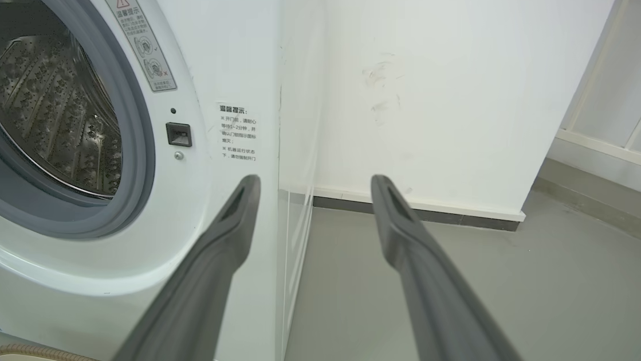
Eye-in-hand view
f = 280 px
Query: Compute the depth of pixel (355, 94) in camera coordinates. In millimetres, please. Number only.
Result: 839
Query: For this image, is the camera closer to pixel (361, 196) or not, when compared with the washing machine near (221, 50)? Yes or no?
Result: no
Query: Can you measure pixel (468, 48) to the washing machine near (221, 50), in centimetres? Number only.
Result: 76.0
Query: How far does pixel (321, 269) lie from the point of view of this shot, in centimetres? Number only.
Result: 78.1
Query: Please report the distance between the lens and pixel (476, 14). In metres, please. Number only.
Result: 0.705
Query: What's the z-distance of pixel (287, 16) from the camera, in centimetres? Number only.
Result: 20.3
